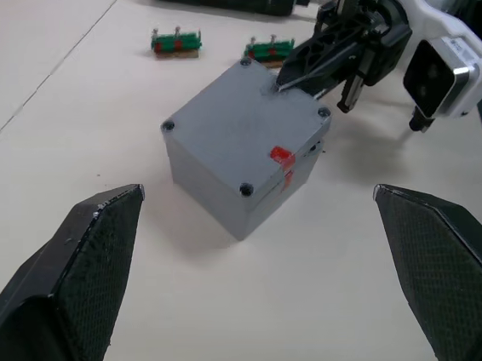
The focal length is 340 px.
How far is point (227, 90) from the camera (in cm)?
21.0
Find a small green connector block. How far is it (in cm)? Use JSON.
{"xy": [179, 44], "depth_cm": 32.7}
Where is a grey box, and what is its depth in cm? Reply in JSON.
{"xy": [243, 142], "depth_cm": 19.2}
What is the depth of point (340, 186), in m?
0.253
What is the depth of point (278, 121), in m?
0.198
